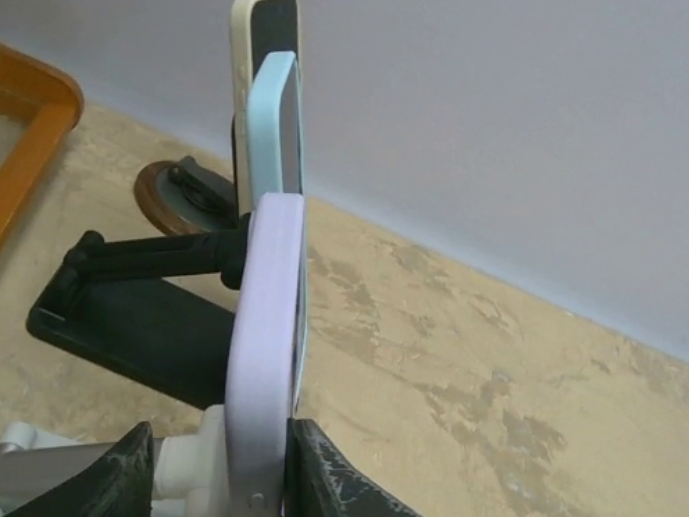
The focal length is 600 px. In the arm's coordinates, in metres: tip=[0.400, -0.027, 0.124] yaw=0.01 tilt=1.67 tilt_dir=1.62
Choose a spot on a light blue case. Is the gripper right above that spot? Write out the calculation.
Light blue case: pixel (274, 93)
Going straight down, the gripper lands at: (229, 433)
Gap right in the picture ≈ -0.007 m (measured parallel to the ground, though from here the point appears right of the landing spot)
Gap up in the picture ≈ 0.109 m
Picture right, in the arm's axes = (cos(yaw), sin(yaw)) = (cos(0.01), sin(0.01)) = (1.000, 0.010)
Picture up, in the arm's axes = (-sin(yaw), cos(yaw)) = (-0.010, 1.000)
Move = gap right · picture right + gap up · picture up = -0.007 · (1.000, 0.010) + 0.109 · (-0.010, 1.000) = (-0.008, 0.109) m
Target = tip + move = (0.400, -0.027) + (-0.008, 0.109) = (0.392, 0.082) m
Distance to move = √((-0.008)² + 0.109²) = 0.109 m
Lined up (within 0.02 m)? 0.109 ≥ 0.02, so no
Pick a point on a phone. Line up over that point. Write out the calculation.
Phone: pixel (266, 21)
Going straight down, the gripper lands at: (229, 433)
Gap right in the picture ≈ -0.001 m
Gap up in the picture ≈ 0.255 m
Picture right, in the arm's axes = (cos(yaw), sin(yaw)) = (cos(0.01), sin(0.01)) = (1.000, 0.010)
Picture up, in the arm's axes = (-sin(yaw), cos(yaw)) = (-0.010, 1.000)
Move = gap right · picture right + gap up · picture up = -0.001 · (1.000, 0.010) + 0.255 · (-0.010, 1.000) = (-0.004, 0.255) m
Target = tip + move = (0.400, -0.027) + (-0.004, 0.255) = (0.396, 0.228) m
Distance to move = √((-0.004)² + 0.255²) = 0.255 m
Lined up already (within 0.02 m)? 0.255 ≥ 0.02, so no
